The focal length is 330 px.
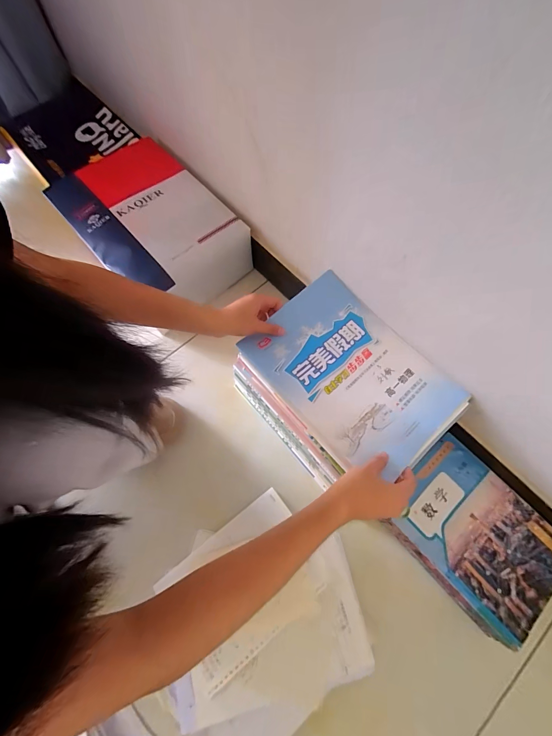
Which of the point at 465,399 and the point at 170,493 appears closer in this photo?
the point at 465,399

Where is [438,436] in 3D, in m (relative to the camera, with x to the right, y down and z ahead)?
(0.233, 0.099, 0.468)

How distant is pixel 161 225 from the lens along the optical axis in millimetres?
615

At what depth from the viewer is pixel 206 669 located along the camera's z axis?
1.587 feet

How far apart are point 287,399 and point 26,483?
0.314 m

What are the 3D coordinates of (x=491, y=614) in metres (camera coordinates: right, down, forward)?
(0.315, 0.359, 0.476)

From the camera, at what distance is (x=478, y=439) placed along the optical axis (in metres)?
0.529

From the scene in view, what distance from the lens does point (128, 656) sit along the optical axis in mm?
215

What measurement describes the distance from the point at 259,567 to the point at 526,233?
0.475m

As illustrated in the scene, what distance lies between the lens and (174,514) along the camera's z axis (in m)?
0.604

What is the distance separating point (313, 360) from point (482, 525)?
1.243 feet

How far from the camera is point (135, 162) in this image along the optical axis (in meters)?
0.672

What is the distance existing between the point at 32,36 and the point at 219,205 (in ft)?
1.820

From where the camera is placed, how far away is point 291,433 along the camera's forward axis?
20.06 inches

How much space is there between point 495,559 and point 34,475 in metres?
0.618

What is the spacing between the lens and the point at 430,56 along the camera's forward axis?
0.897ft

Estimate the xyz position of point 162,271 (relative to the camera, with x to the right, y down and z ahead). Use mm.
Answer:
(-207, -175, 596)

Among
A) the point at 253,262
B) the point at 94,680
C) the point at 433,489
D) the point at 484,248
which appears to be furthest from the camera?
the point at 253,262

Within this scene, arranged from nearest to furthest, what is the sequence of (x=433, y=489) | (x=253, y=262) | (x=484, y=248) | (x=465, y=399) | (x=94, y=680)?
(x=94, y=680), (x=484, y=248), (x=465, y=399), (x=433, y=489), (x=253, y=262)

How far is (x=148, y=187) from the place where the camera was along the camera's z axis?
2.112 ft

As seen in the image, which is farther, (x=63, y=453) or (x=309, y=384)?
(x=309, y=384)

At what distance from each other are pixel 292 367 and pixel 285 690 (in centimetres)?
47.0
